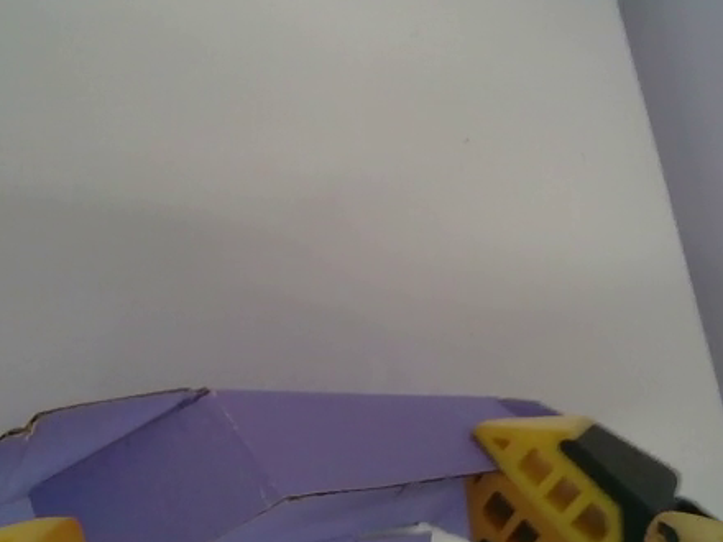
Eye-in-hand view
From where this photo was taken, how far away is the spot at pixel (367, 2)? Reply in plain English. From the viewpoint of this photo, the spot at pixel (367, 2) is 418 mm away.
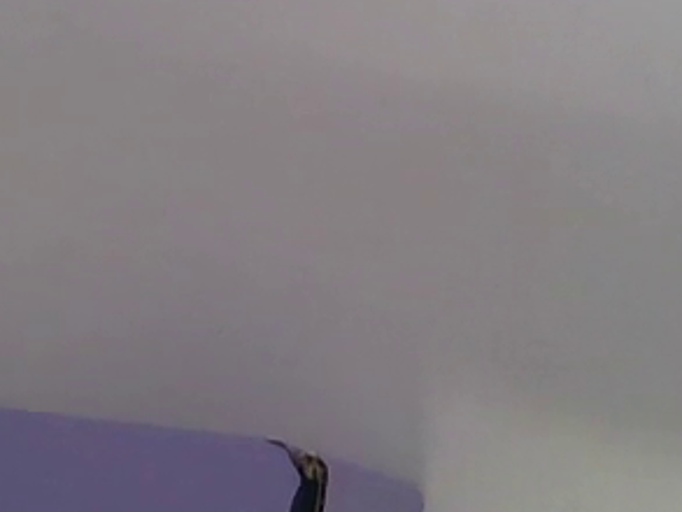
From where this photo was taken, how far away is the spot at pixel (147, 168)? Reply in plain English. From the viewpoint of this photo, the spot at pixel (147, 168) is 241 mm away.
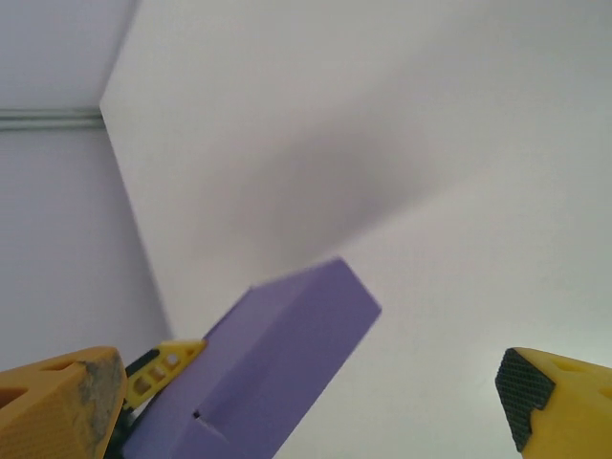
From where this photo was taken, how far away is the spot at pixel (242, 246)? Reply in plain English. From the viewpoint of this photo, the spot at pixel (242, 246) is 462 mm away.
